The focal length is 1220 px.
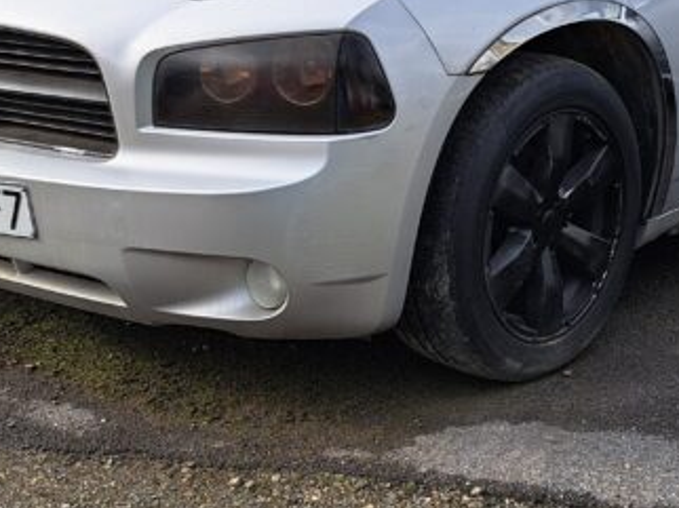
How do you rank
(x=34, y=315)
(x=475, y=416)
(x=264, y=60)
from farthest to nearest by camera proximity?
1. (x=34, y=315)
2. (x=475, y=416)
3. (x=264, y=60)

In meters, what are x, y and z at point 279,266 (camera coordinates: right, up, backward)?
(-0.11, -0.02, -2.34)

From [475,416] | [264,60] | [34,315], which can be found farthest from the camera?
[34,315]

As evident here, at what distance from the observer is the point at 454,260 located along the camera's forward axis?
250 centimetres

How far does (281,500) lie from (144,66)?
0.87m

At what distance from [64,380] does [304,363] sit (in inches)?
21.7

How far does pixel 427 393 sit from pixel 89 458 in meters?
0.75

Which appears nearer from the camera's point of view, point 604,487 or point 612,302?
point 604,487

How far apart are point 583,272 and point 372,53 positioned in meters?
0.93

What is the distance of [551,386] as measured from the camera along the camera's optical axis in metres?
2.81

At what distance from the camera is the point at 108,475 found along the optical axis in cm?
249

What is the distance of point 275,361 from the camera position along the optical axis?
295 centimetres

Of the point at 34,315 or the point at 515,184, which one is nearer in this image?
the point at 515,184

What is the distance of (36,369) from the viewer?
9.63 feet

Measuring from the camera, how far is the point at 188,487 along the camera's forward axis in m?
2.43

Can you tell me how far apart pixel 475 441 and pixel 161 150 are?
89 cm

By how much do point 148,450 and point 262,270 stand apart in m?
0.48

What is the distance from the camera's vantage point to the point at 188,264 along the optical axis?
2.39 m

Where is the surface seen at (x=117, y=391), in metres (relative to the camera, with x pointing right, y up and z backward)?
(-0.50, -0.30, -2.82)

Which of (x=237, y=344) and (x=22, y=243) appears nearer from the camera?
(x=22, y=243)

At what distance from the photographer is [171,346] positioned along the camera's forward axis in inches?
120

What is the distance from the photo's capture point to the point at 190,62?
231 centimetres

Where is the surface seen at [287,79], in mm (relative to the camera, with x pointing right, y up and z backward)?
(-97, 328, -2269)
